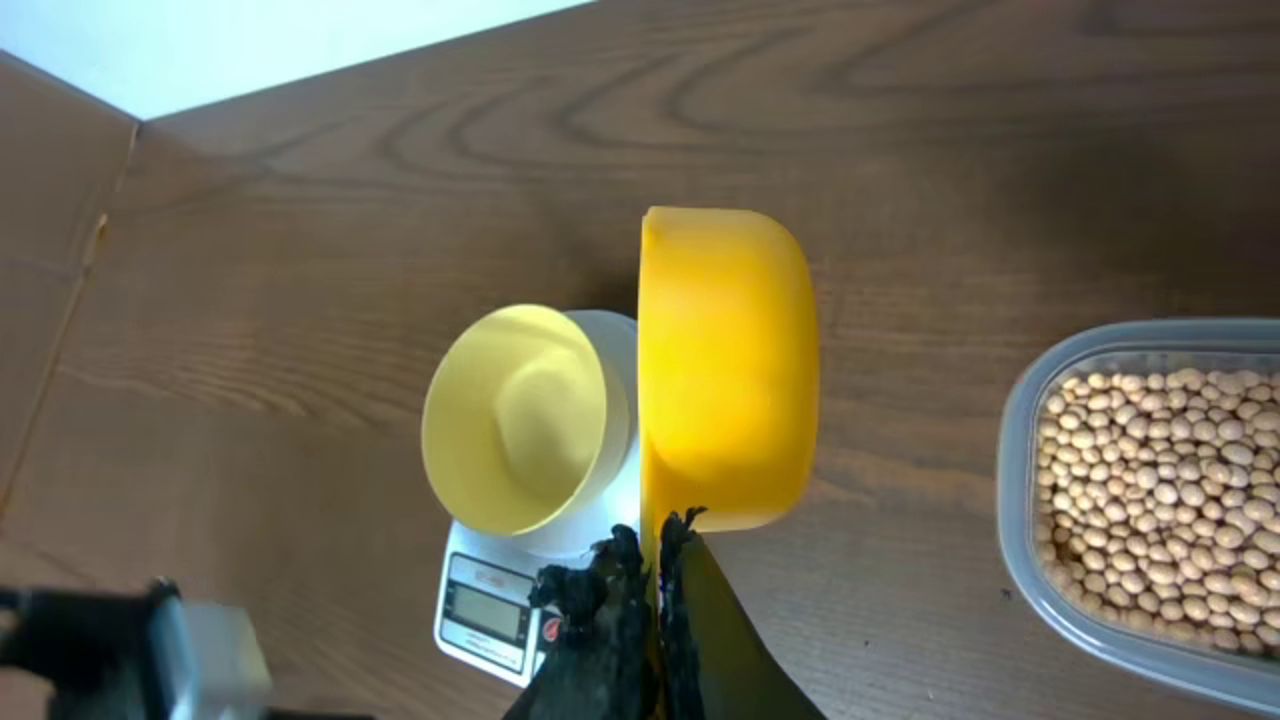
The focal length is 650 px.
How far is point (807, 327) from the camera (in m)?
0.108
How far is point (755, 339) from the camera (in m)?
0.102
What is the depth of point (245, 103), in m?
0.732
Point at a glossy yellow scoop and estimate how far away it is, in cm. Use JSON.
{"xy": [727, 291], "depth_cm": 10.4}
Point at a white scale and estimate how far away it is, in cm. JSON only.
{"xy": [495, 633], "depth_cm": 38.3}
